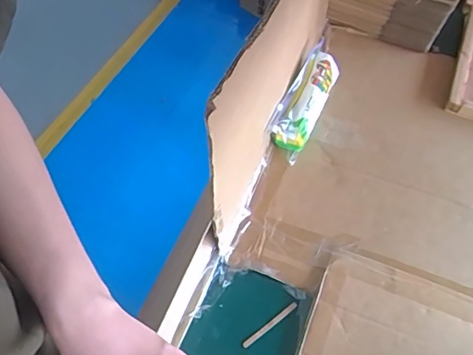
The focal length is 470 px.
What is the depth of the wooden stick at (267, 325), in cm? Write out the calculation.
Edge pixels: (242, 347), (297, 303)
Real size ≈ 8.3 cm
Size in the image = √((297 - 242)² + (347 - 303)²) = 70 px
Depth = focal length · real size / size in the image = 470 · 8.3 / 70 = 55.7 cm
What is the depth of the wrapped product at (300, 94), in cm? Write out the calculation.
Edge pixels: (325, 42), (273, 144)
Real size ≈ 17.5 cm
Size in the image = √((325 - 273)² + (144 - 42)²) = 114 px
Depth = focal length · real size / size in the image = 470 · 17.5 / 114 = 72.1 cm
